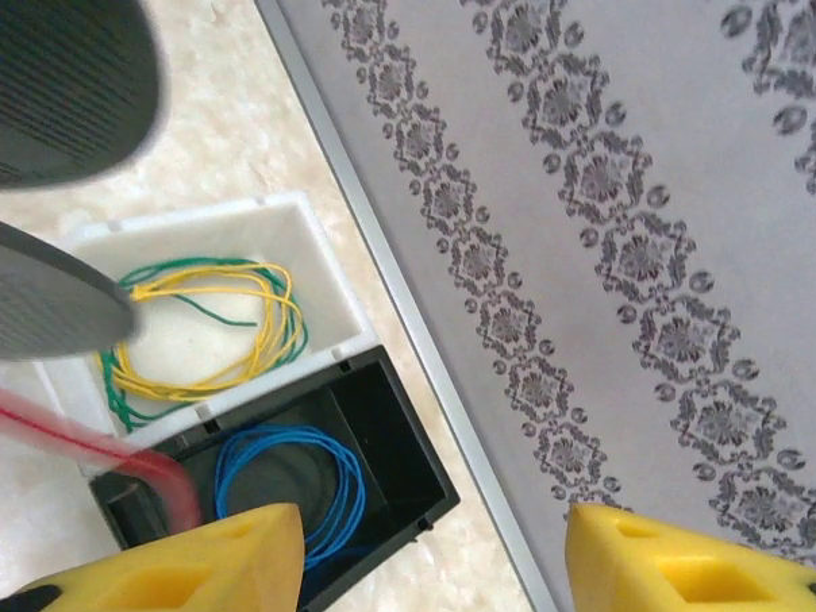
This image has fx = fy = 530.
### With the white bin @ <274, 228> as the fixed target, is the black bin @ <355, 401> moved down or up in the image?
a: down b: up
b

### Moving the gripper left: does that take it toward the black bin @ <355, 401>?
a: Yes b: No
a

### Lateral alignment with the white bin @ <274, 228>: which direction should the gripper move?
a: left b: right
a

